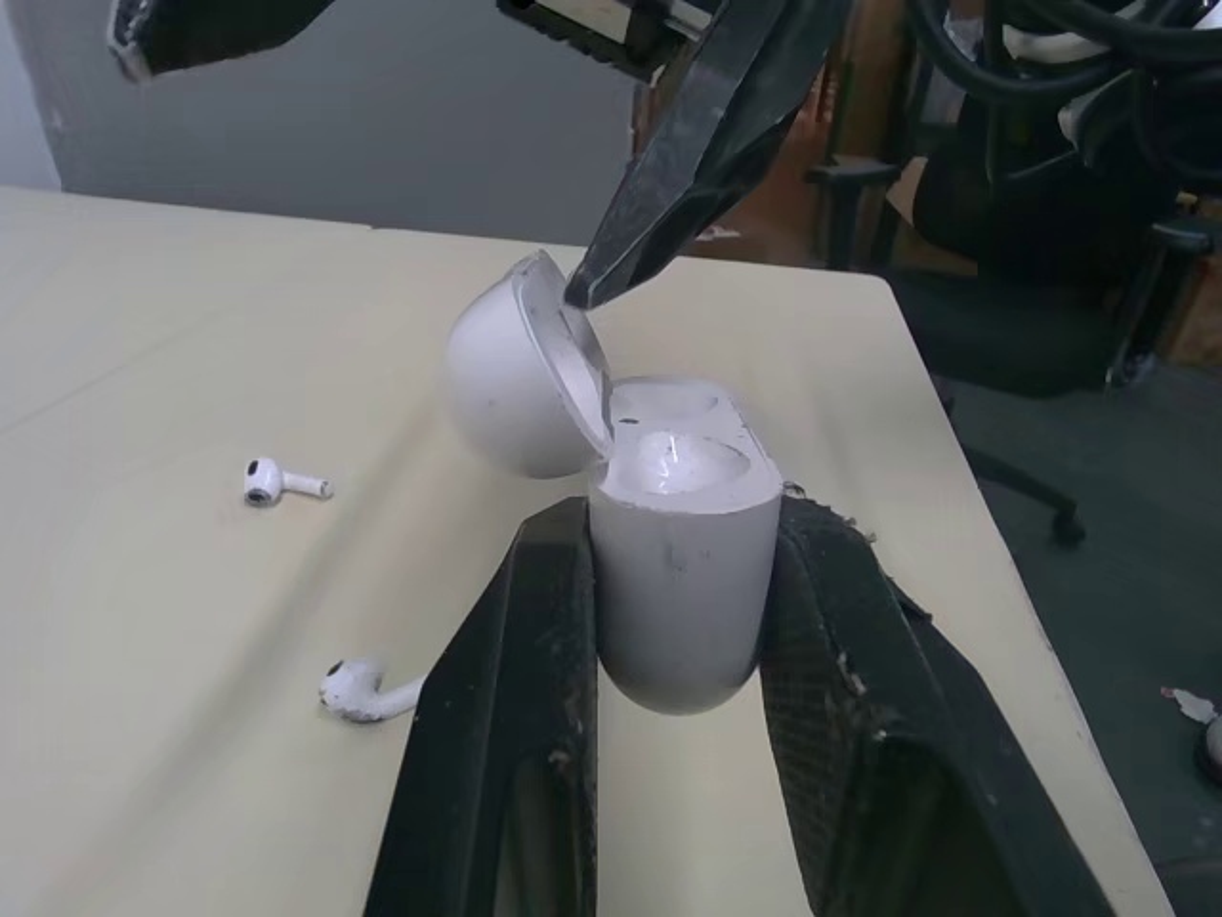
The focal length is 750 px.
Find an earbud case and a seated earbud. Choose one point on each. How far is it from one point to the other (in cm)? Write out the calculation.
Earbud case: at (680, 478), depth: about 7.6 cm
Seated earbud: at (270, 482), depth: about 25.9 cm
Offset across the image: about 12.7 cm
Depth offset = 25.9 - 7.6 = 18.3 cm
Straight-line distance = sqrt(offset across the image^2 + depth offset^2) = sqrt(12.7^2 + 18.3^2) = 22.3 cm
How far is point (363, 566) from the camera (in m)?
0.239
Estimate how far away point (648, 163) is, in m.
0.100
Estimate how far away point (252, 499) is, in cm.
26.4
